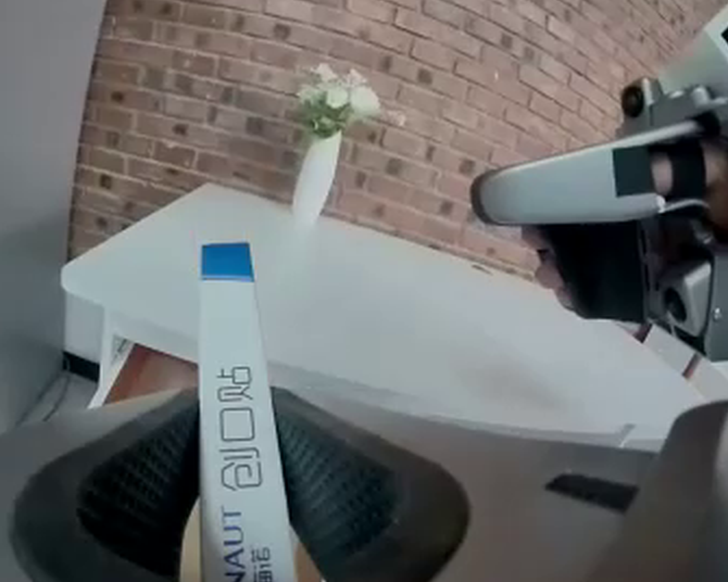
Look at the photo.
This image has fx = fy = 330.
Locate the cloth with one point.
I can't see the cloth here.
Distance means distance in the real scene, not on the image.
I'd like to know the distance between the point at (35,222) and the point at (120,209). Tell me briefly.
It's about 25.1cm.
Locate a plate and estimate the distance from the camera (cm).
This photo doesn't show any plate.
